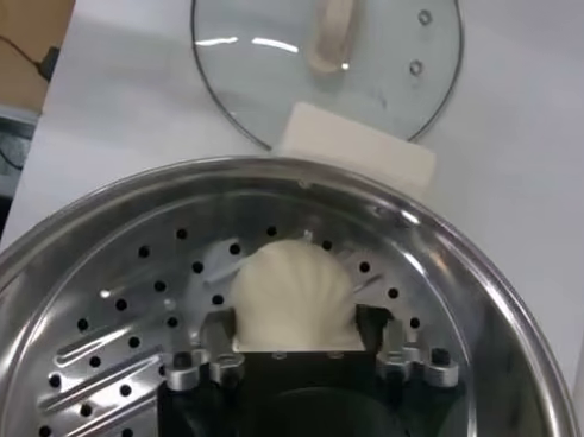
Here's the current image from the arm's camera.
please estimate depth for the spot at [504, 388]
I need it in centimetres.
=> About 19.9 cm
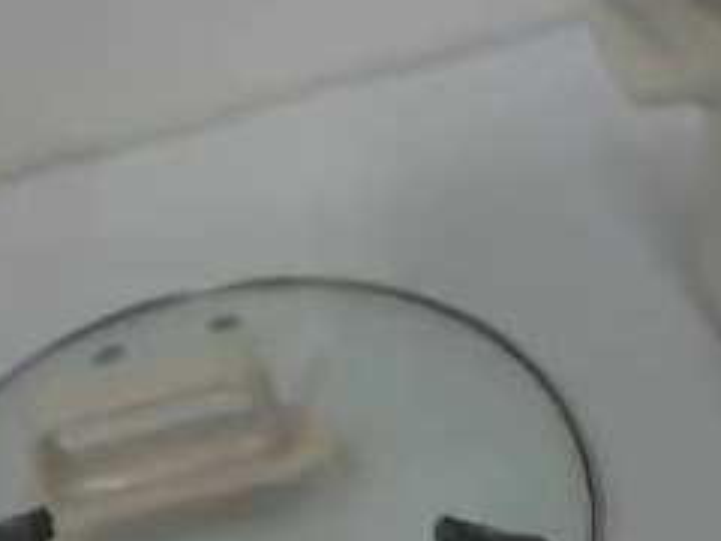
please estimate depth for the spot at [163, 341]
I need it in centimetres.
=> About 44.5 cm
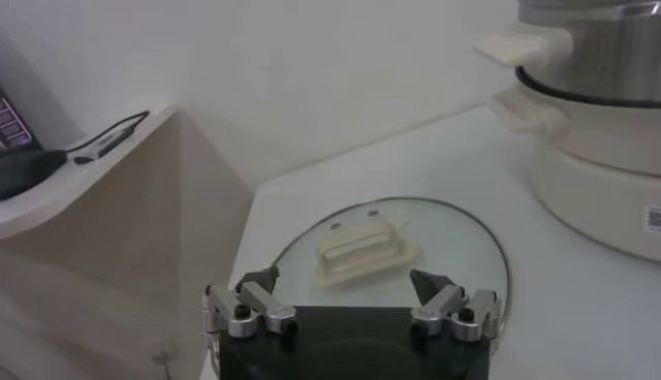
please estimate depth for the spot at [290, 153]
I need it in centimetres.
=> About 67.4 cm
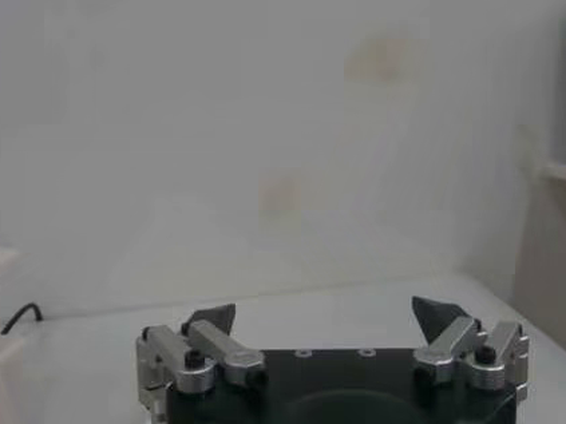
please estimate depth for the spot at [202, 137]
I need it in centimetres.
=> About 59.5 cm
